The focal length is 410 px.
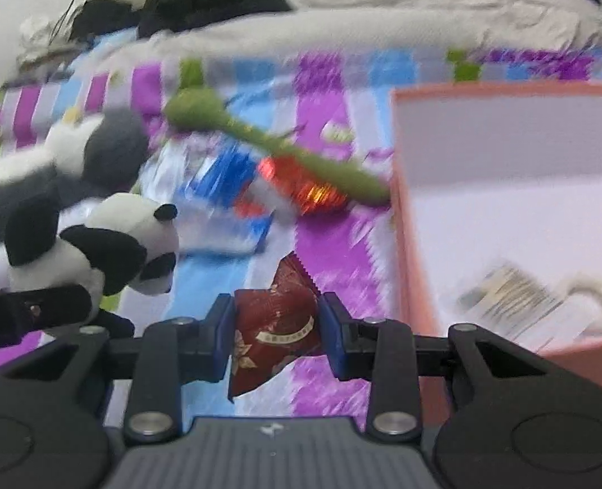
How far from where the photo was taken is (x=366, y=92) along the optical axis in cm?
62.4

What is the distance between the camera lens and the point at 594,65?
1.843 feet

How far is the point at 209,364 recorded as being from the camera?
89 millimetres

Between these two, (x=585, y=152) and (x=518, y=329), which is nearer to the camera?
(x=518, y=329)

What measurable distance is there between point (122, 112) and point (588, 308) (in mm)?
600

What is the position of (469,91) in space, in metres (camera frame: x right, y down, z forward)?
(0.172, -0.150, 0.376)

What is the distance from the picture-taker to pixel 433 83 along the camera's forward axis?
24.11 inches

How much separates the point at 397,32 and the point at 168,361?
718 mm

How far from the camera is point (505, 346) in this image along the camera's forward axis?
0.269ft

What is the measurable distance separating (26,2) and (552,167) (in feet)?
7.37

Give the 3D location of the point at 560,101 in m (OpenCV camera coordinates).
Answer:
(0.279, -0.143, 0.362)

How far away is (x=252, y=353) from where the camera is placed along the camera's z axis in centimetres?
13.0

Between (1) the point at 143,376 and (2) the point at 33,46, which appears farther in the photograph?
(2) the point at 33,46

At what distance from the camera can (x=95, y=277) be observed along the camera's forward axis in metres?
0.20

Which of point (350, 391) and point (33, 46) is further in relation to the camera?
point (33, 46)

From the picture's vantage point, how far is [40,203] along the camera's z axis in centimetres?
17.0

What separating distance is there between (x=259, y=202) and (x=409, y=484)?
1.381 feet

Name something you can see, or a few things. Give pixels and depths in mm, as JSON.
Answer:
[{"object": "dark red crinkly packet", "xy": [276, 328], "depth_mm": 132}, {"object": "open pink box", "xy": [543, 216], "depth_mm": 381}, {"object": "red foil packet", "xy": [304, 191], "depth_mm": 447}]
